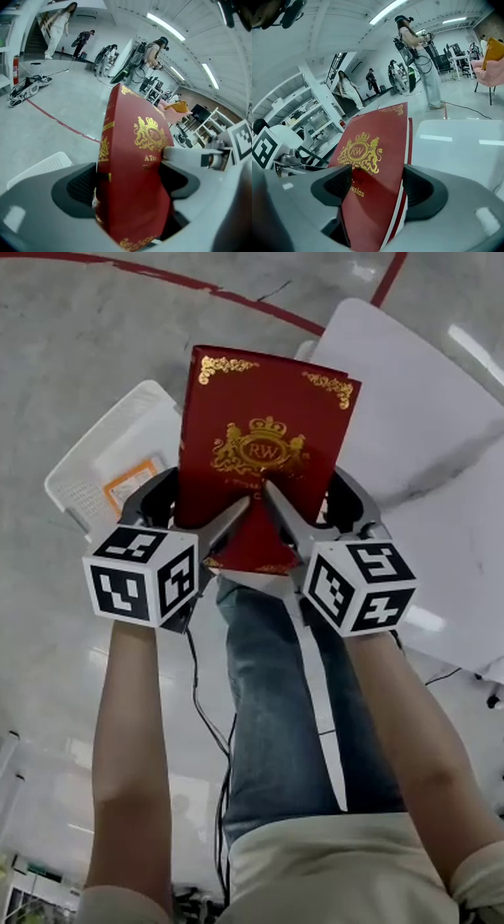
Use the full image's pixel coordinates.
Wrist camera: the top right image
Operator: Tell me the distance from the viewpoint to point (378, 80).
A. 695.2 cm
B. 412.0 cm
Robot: B. 412.0 cm
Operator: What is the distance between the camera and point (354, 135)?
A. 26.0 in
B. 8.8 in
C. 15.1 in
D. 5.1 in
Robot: D. 5.1 in
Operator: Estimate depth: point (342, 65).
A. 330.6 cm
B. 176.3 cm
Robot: A. 330.6 cm
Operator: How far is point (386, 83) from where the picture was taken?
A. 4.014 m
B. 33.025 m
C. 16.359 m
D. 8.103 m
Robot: A. 4.014 m
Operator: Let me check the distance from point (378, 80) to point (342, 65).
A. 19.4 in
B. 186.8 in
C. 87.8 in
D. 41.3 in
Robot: C. 87.8 in
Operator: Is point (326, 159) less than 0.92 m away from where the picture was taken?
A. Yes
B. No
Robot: B. No
